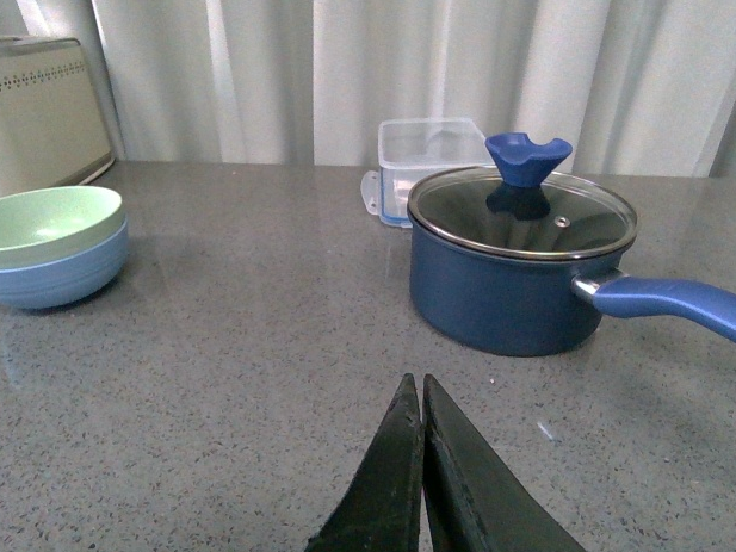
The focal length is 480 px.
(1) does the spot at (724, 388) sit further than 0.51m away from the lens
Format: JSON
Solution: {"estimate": false}
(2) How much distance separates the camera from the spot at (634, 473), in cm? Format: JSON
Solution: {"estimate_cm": 26.5}
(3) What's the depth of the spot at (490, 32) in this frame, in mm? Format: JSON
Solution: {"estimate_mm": 628}
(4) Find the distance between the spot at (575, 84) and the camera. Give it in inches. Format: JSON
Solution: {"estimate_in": 25.3}
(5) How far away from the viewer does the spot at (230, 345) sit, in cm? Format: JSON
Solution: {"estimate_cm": 36.3}
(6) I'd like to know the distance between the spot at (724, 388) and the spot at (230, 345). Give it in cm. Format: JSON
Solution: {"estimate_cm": 35.3}
